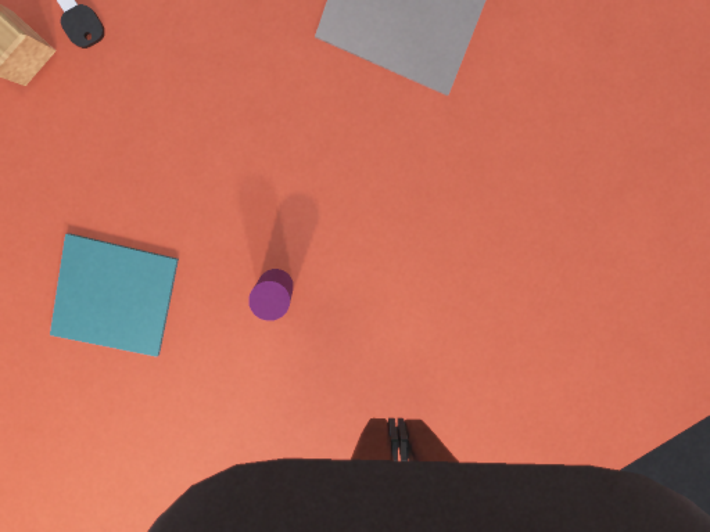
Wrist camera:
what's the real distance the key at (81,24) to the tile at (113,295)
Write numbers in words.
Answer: One hundred fifty millimetres
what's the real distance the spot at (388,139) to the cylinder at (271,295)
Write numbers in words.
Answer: One hundred seventeen millimetres
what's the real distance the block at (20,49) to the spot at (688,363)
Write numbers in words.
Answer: Four hundred fifty-one millimetres
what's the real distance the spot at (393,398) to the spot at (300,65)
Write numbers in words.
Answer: Two hundred seventeen millimetres
